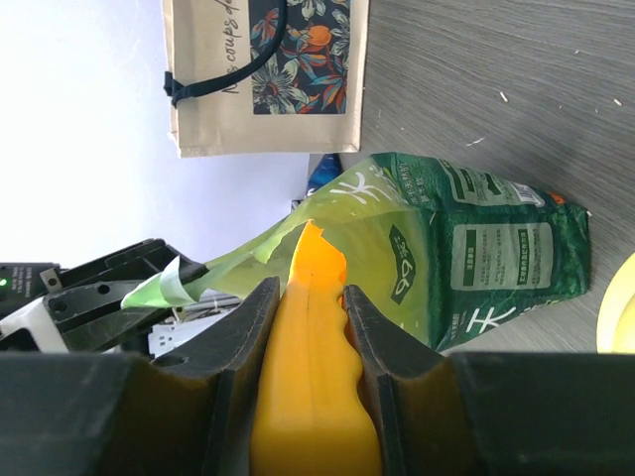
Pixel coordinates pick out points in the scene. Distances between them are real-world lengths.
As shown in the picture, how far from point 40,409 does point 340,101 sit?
566mm

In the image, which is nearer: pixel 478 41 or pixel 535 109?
pixel 535 109

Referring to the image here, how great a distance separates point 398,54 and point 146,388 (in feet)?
1.638

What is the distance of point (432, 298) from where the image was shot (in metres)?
0.239

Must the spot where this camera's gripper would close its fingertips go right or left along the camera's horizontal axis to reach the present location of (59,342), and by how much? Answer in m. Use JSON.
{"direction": "left", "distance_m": 0.196}

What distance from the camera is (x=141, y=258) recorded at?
0.332m

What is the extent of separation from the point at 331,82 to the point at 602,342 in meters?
0.463

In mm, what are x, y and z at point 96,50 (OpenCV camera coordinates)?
(-366, -309, 633)

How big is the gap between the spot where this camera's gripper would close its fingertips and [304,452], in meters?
0.086

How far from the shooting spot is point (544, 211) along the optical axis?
0.259m

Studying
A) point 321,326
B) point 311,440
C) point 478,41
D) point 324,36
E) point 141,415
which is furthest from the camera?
point 324,36

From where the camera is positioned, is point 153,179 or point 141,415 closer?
point 141,415

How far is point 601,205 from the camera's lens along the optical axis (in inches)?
10.22

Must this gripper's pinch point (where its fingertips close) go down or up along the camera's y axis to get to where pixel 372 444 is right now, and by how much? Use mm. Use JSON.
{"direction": "down", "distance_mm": 17}

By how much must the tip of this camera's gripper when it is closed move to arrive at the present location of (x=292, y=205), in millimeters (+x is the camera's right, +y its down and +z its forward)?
(-63, -96, 810)

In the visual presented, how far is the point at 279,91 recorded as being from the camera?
20.59 inches

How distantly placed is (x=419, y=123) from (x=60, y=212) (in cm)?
71.0

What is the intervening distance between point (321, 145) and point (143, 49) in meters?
0.365

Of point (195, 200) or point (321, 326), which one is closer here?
point (321, 326)

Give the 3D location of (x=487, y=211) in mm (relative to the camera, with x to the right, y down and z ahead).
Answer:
(106, -16, 244)

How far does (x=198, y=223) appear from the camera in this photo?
35.31 inches

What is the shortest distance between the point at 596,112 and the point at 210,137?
41.5cm

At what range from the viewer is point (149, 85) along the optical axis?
0.691 m

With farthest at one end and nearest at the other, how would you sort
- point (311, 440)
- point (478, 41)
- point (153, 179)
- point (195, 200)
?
1. point (195, 200)
2. point (153, 179)
3. point (478, 41)
4. point (311, 440)

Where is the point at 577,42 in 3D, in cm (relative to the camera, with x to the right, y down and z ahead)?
(17.7, -13.4, 26.2)

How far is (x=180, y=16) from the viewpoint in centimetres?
44.9

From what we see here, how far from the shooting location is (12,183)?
70.2cm
